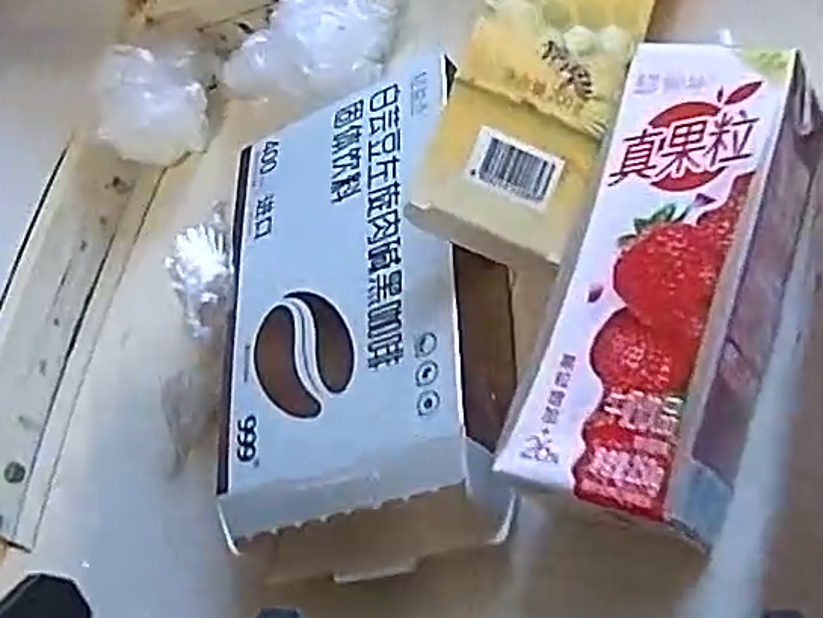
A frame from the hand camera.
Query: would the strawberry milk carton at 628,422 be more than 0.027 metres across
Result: Yes.
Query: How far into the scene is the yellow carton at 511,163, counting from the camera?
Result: 0.248 metres.
